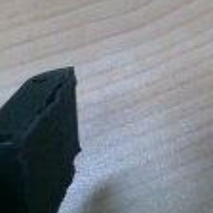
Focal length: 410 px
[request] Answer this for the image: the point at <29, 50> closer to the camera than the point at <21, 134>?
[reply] No
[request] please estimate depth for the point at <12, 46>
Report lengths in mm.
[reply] Close to 151 mm.
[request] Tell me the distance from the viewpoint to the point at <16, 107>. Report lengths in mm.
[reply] 80 mm.
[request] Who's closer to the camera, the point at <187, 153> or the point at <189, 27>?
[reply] the point at <187, 153>
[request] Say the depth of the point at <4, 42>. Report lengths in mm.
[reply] About 152 mm.
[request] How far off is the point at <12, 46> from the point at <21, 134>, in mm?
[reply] Best guess: 87 mm.
